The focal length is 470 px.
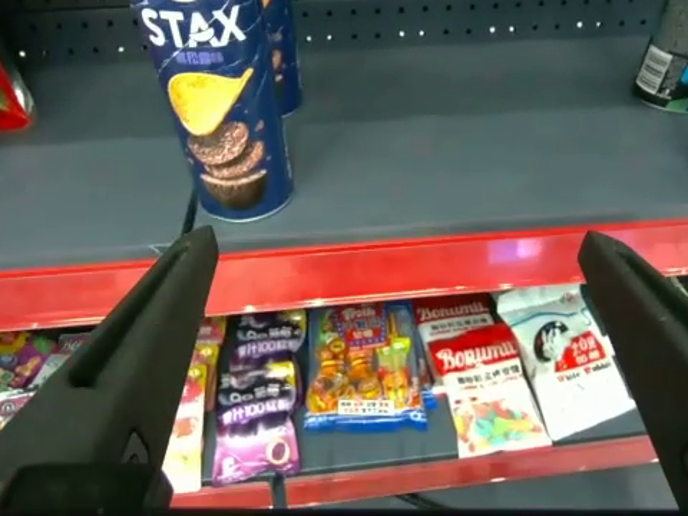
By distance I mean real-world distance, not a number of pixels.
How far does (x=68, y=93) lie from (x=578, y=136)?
17.83 inches

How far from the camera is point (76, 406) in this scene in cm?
7.5

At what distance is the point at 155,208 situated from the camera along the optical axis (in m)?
0.33

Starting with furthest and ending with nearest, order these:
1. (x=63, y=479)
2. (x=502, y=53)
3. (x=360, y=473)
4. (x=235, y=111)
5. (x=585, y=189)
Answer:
1. (x=360, y=473)
2. (x=502, y=53)
3. (x=585, y=189)
4. (x=235, y=111)
5. (x=63, y=479)

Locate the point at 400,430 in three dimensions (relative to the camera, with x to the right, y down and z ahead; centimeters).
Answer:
(7.6, 22.9, 61.6)

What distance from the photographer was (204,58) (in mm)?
240

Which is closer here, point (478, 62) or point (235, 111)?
point (235, 111)

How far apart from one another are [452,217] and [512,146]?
10.4 centimetres

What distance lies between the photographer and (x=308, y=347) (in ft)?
2.26

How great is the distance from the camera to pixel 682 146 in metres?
0.36

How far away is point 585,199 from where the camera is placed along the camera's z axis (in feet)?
1.03

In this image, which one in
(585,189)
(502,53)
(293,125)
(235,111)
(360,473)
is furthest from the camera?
(360,473)

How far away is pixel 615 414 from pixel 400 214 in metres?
0.52

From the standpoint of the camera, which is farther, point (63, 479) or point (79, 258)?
point (79, 258)

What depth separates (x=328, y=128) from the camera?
39.3cm

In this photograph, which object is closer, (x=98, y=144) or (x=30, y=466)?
(x=30, y=466)

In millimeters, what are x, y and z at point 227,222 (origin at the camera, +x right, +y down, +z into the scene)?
(-76, -23, 312)

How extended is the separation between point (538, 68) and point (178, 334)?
0.47 metres

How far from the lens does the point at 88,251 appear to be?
11.94 inches

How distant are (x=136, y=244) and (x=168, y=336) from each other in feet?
0.75

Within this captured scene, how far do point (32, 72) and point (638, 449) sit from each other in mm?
853

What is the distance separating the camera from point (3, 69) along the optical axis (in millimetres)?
400

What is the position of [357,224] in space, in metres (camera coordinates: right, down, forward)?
(0.009, -0.021, 0.306)
